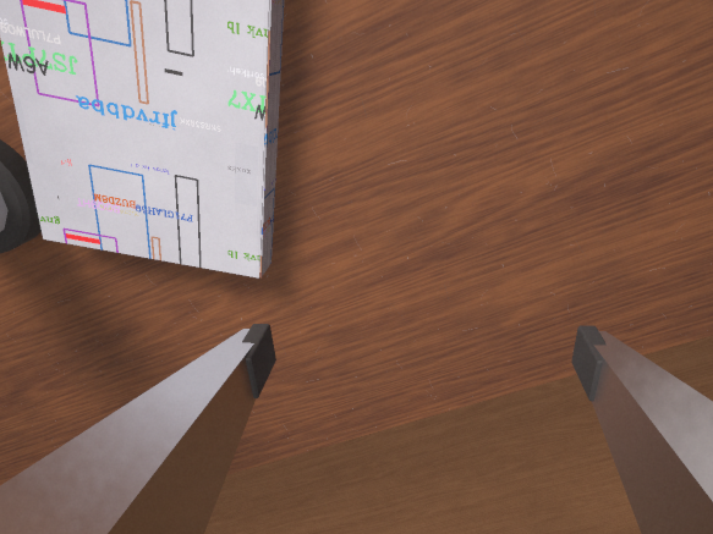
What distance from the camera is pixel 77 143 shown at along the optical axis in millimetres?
315

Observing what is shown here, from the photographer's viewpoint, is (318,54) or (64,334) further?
(64,334)

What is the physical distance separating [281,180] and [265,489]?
1.503m

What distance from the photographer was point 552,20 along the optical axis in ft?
0.852

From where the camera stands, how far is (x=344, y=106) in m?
0.302

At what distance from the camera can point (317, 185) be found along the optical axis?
12.97 inches

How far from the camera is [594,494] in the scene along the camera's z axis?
1.392 metres

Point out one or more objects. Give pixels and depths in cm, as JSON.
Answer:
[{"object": "book", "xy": [149, 115], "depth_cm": 29.9}]

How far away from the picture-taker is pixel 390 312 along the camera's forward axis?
1.212 ft

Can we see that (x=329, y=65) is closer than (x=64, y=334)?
Yes

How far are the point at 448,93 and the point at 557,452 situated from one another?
1.372 metres

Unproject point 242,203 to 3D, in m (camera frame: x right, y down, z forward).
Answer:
(-0.074, -0.042, 0.317)

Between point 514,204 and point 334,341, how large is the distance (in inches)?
7.34

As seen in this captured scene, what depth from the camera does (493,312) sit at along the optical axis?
1.166 ft

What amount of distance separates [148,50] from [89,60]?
36mm

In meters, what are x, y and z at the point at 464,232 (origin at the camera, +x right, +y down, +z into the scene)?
(0.080, -0.025, 0.329)

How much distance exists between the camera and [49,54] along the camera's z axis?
11.49 inches
